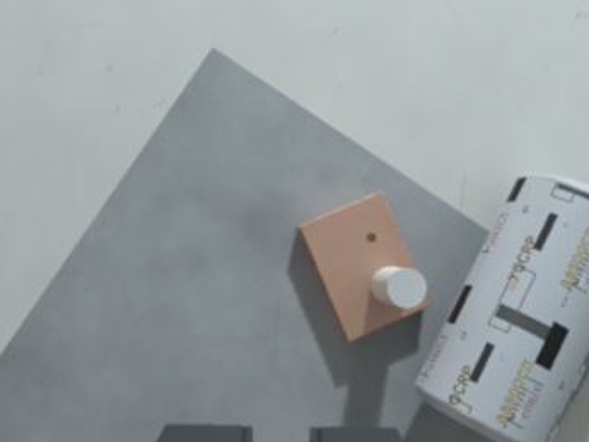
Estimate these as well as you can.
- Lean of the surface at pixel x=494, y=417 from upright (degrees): 78
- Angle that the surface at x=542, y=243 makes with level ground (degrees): 36
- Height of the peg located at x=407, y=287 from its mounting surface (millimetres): 37
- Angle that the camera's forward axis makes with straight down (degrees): 7
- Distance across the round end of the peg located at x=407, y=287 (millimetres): 18
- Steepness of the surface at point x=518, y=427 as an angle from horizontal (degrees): 8
